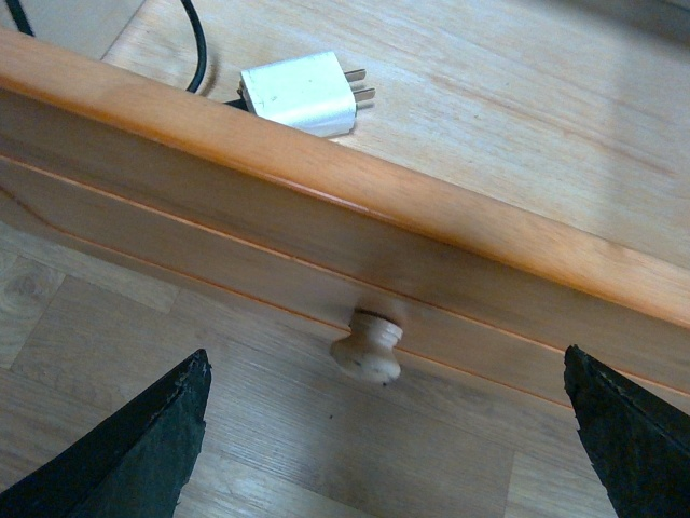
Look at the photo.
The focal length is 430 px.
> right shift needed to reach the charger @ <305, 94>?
no
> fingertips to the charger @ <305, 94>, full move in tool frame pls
left: 2.6 centimetres, up: 4.0 centimetres, forward: 12.6 centimetres
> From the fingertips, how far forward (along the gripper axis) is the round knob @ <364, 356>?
2.8 centimetres
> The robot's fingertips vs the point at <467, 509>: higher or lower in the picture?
higher
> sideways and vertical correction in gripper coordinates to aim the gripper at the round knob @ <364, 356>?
left: 0.2 centimetres, down: 2.4 centimetres
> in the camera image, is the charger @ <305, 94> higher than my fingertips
yes
